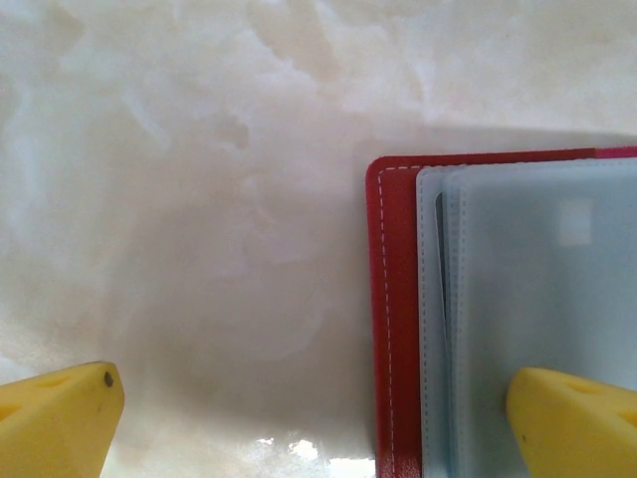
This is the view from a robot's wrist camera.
What's the camera's distance to pixel (424, 26)?
Answer:
4.0 inches
What's the camera's distance to pixel (106, 436)?
Answer:
3.5 inches
What's the camera's distance to pixel (46, 79)?
Answer:
4.2 inches
What's the camera's distance to pixel (552, 277)?
Answer:
3.6 inches
What's the camera's distance to pixel (142, 277)?
Answer:
4.2 inches
What's the camera's distance to pixel (300, 407)?
Answer:
4.1 inches
I'd like the distance from the camera to pixel (19, 55).
Answer:
4.2 inches
How long would a straight line from pixel (106, 436) to pixel (552, 277) be?
Answer:
4.3 inches
